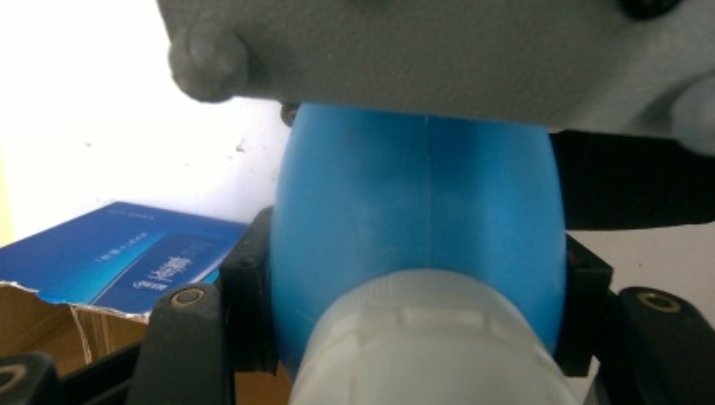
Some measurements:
Say the depth of the white cap @ column 422, row 355. Answer in cm. Round it. Don't use digits.

five centimetres

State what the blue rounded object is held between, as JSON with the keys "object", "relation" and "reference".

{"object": "blue rounded object", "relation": "between", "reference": "black gripper fingers"}

In the actual world, the white cap @ column 422, row 355 is how far from the carton @ column 118, row 260 (cm)? Round it. Don't use digits.

thirty centimetres

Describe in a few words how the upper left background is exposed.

Very bright, overexposed.

How far is the carton @ column 118, row 260 from where the picture was taken (cm)? Round it. Don't use digits.

twenty-eight centimetres

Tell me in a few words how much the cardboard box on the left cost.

Can't tell from the photo.

